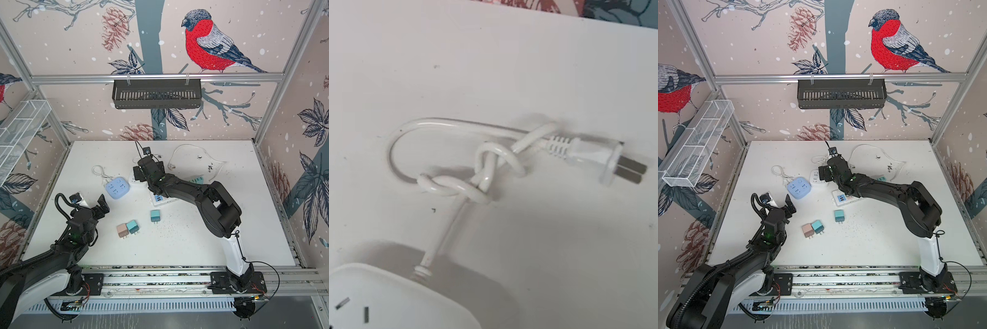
Prompt: Is distance camera to the point at column 597, row 56 smaller than 50 centimeters? Answer yes or no.
Response: Yes

Prompt: Is distance camera to the point at column 331, row 175 smaller than 20 centimeters? Answer yes or no.
Response: No

Prompt: Is distance camera to the point at column 505, row 280 smaller than 10 centimeters? Answer yes or no.
Response: No

Prompt: Is distance camera to the point at column 467, row 45 smaller than 16 centimeters? Answer yes or no.
Response: No

